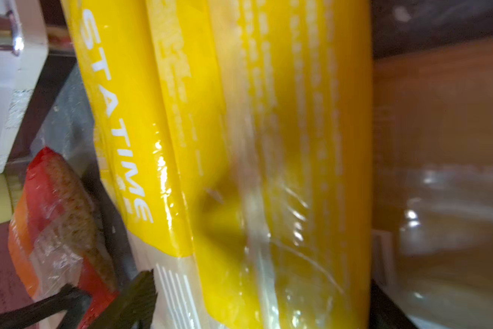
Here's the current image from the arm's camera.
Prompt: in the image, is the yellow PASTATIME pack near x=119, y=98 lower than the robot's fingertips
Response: no

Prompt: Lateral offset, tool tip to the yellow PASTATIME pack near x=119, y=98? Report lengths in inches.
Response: left by 2.3

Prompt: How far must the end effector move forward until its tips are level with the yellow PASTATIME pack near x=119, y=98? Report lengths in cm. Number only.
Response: 5.4

